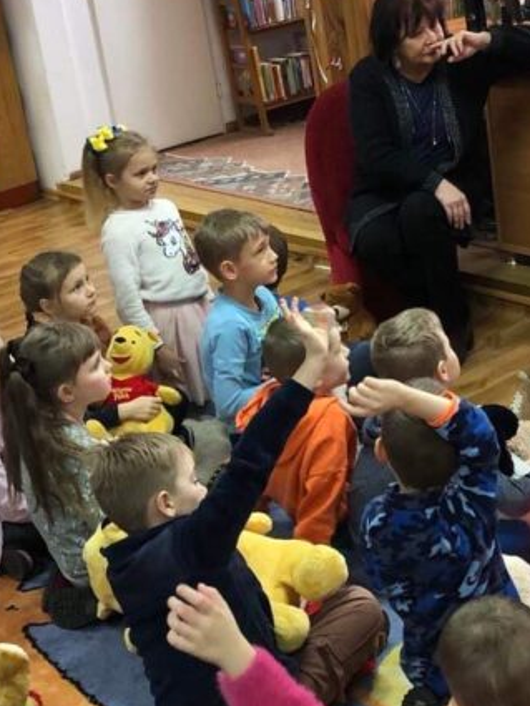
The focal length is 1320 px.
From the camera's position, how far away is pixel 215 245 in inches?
132

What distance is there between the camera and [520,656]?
1.60 meters

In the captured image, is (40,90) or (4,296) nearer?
(4,296)

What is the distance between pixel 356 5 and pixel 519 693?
11.2ft

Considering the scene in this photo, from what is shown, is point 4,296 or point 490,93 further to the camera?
point 4,296

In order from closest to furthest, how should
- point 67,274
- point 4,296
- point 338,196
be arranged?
point 67,274, point 338,196, point 4,296

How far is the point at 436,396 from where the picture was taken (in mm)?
2051

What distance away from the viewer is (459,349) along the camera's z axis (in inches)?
159

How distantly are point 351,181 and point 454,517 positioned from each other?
7.61 feet

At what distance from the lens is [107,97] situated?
6946 millimetres

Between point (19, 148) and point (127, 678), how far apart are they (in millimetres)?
4571

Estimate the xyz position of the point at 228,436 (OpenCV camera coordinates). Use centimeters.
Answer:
(-9, 21, 343)

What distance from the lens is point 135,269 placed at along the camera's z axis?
3.72 m

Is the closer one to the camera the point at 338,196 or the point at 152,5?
the point at 338,196

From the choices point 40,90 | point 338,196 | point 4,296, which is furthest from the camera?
point 40,90

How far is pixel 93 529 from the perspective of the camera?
3.05m

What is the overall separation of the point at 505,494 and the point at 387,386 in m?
1.02

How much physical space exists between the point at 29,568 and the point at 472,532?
1546 millimetres

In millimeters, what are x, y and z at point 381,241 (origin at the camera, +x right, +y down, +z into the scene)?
(355, -340, 3998)

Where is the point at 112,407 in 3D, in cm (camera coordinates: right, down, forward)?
(-40, 14, 354)

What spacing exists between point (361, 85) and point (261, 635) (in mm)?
2132

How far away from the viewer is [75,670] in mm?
2926

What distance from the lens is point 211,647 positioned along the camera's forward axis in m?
1.47
